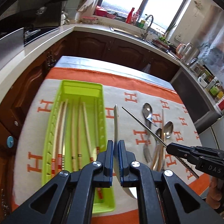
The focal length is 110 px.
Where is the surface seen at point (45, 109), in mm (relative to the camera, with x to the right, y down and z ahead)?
(-176, -9, 240)

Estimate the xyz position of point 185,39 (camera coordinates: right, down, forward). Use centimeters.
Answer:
(102.9, -104.6, 96.2)

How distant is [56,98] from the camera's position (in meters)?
0.222

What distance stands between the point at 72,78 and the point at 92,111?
6.13 inches

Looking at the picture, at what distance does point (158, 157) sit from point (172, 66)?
41.21 inches

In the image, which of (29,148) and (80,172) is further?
(29,148)

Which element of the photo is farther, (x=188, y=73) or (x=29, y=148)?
(x=188, y=73)

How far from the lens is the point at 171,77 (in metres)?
1.032

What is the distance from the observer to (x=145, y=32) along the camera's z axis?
1001 mm

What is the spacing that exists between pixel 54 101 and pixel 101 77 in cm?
23.2

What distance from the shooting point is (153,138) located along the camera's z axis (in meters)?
0.292

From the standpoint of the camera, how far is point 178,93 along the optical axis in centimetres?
92.5

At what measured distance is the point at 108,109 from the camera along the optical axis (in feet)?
1.005

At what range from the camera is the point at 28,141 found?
0.177 meters

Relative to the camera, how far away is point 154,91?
0.459m

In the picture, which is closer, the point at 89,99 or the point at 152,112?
the point at 89,99

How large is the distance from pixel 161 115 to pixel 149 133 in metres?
0.118
